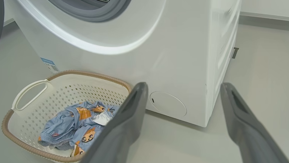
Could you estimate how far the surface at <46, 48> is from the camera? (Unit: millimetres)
Looks like 601 mm.

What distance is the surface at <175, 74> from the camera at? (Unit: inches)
Approximately 16 in.

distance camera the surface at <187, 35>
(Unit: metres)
That's 0.32 m.

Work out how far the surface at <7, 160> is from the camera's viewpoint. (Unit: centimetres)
Close to 57 cm.

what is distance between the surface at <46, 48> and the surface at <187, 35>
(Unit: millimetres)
That's roughly 459 mm.

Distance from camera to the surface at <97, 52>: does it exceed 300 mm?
Yes

